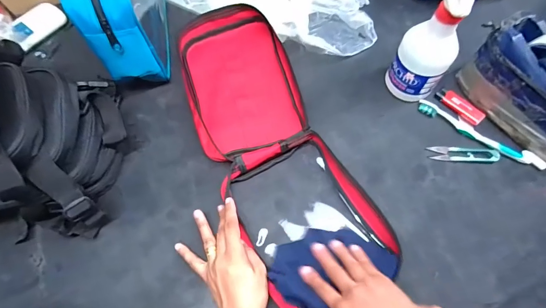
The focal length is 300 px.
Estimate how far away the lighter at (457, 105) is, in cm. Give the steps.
Endpoints: (438, 90), (481, 122)
Real span ≈ 8.5 cm
Span in the image = sqrt((481 - 438)^2 + (122 - 90)^2) = 54 px
Distance from the camera = focal length * real span / span in the image = 300 * 8.5 / 54 = 47.2 cm
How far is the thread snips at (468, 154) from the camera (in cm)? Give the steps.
Endpoints: (430, 153), (500, 156)
Real span ≈ 10.8 cm
Span in the image = sqrt((500 - 430)^2 + (156 - 153)^2) = 70 px
Distance from the camera = focal length * real span / span in the image = 300 * 10.8 / 70 = 46.3 cm
